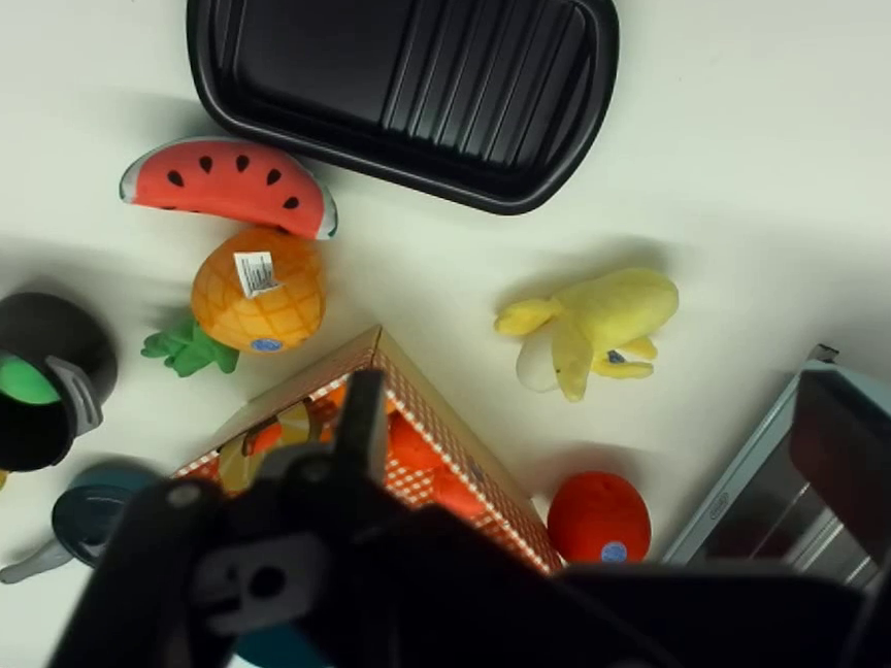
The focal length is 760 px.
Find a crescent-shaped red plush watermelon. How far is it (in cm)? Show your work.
Location: (231, 182)
Edges: (134, 162), (332, 200)
Apparent size = sqrt((332 - 134)**2 + (200 - 162)**2) = 202 px
Actual size ~ 12.3 cm
Distance from the camera = focal length * actual size / apparent size = 760 * 12.3 / 202 = 46.3 cm
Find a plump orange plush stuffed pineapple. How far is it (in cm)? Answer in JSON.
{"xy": [259, 313], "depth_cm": 47.4}
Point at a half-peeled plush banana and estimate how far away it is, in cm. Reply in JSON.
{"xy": [615, 310], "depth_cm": 51.1}
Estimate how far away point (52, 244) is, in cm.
55.8
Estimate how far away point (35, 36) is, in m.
0.483
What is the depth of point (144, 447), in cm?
65.6
